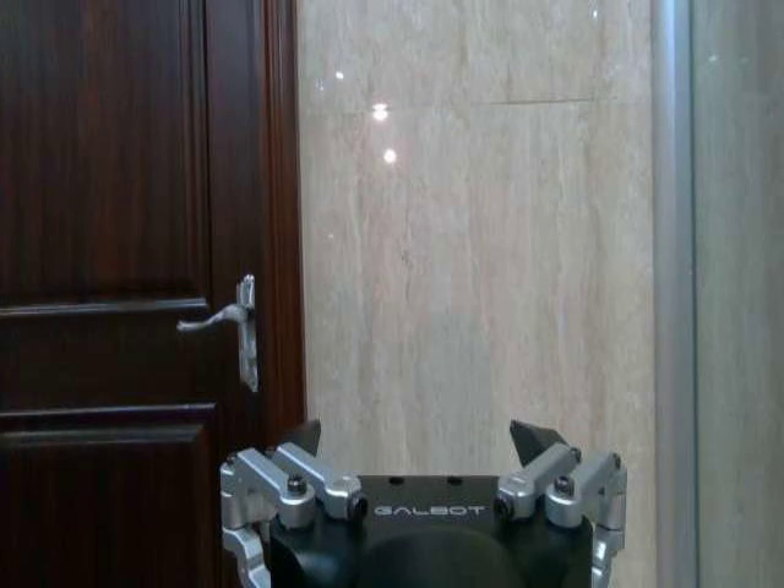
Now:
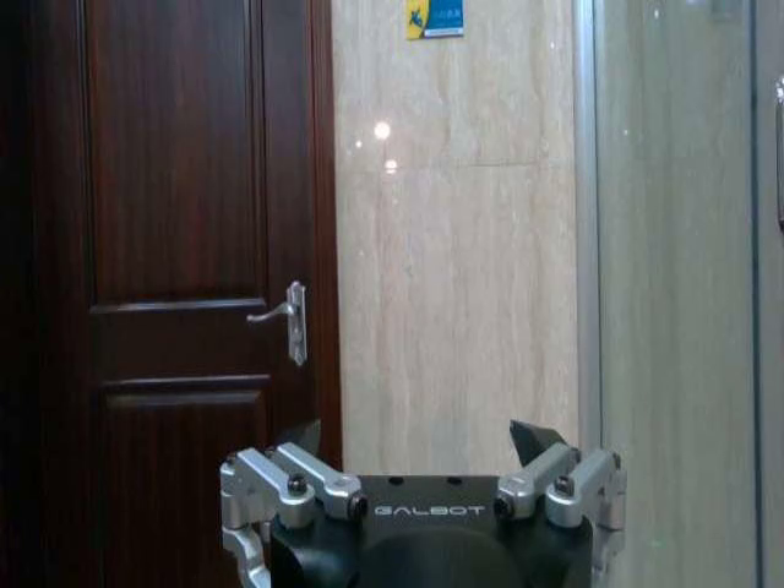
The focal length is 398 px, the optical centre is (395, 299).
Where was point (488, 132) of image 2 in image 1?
[522, 54]
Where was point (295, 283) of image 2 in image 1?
[247, 277]
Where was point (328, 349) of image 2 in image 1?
[288, 374]
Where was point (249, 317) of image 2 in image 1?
[184, 325]
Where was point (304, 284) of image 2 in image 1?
[258, 279]
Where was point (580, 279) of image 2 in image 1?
[660, 270]
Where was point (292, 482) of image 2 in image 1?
on the gripper
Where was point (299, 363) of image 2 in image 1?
[253, 388]
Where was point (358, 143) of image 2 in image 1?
[332, 71]
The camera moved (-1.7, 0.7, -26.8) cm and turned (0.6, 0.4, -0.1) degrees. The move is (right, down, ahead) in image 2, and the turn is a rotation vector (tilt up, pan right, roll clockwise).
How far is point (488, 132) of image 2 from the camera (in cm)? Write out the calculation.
Same point in image 1: (522, 54)
Lens distortion: small, but non-square pixels can throw off triangulation
Depth ≈ 84.1 cm
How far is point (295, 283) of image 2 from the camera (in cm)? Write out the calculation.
Same point in image 1: (247, 277)
Lens distortion: small
With the camera's turn undone = (247, 277) rotated by (-0.6, -0.4, 0.1) degrees = (244, 281)
Shift in x = 244 − 295 = -51 px
Pixels from centre = 244 − 395 = -151 px
Depth = (focal length × move right − pixels from centre × move ahead) ÷ shift = (398 × (-1.7) − (-151) × (-26.8)) ÷ (-51) = (-676.6 − 4046.8) ÷ (-51) = -4723.4 ÷ (-51) = 92.6 cm
